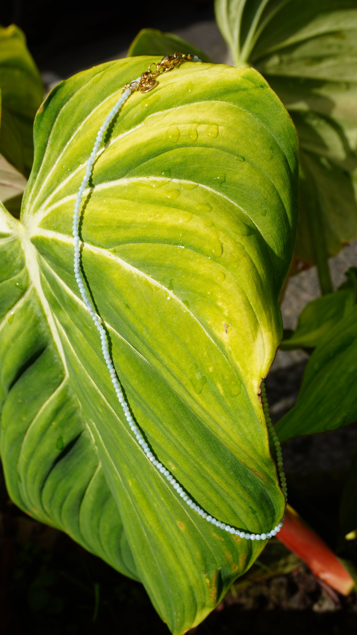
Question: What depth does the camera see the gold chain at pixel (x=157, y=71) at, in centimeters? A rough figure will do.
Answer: 26 cm

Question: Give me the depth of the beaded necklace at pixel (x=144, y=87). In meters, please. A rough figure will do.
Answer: 0.26 m

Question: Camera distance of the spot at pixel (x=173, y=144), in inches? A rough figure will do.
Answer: 10 in

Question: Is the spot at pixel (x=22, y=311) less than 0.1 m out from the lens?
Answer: nope

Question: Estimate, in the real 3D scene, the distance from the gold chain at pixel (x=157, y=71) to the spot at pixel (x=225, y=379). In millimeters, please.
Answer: 126 mm

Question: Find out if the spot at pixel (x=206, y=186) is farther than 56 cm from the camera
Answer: nope

